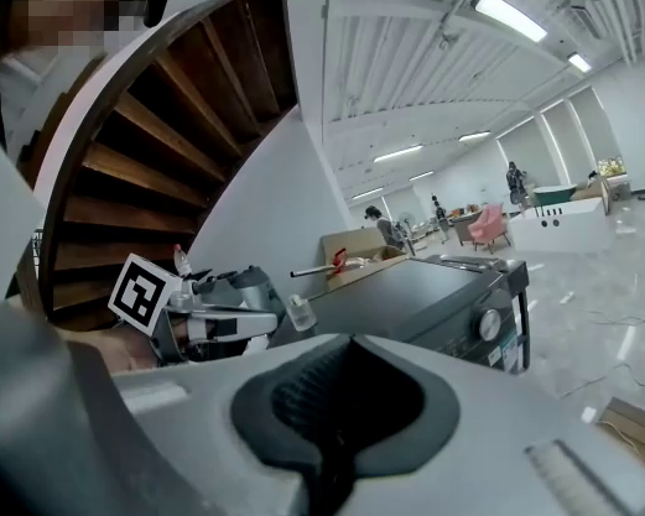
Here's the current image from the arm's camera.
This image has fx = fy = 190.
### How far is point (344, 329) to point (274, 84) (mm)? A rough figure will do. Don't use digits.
two thousand twenty-two millimetres

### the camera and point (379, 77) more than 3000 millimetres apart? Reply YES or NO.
NO

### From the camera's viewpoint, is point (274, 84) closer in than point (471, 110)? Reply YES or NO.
YES

